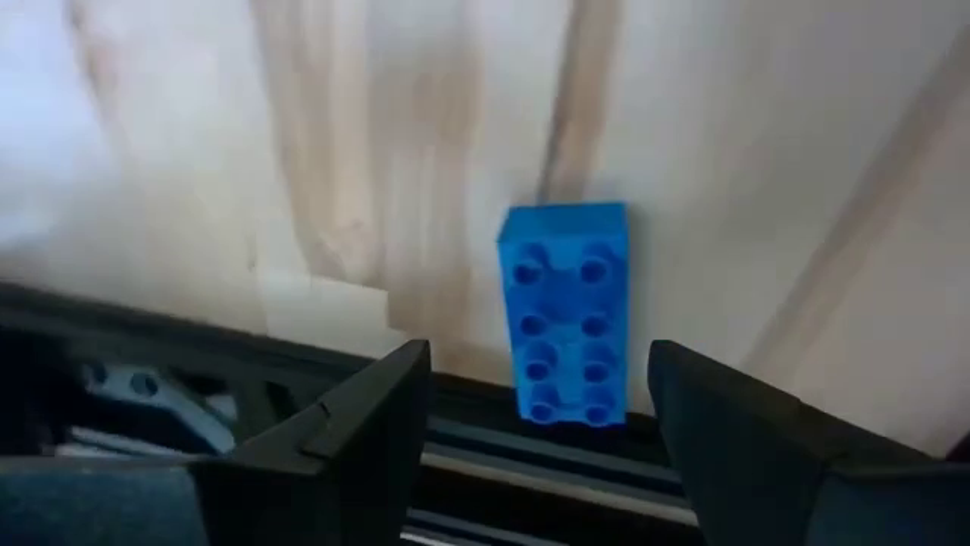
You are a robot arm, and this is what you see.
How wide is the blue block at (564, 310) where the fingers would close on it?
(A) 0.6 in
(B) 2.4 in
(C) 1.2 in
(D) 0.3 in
(C) 1.2 in
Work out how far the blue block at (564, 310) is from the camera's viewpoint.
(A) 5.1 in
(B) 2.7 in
(A) 5.1 in
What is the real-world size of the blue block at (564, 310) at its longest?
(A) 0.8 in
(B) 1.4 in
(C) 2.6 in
(C) 2.6 in
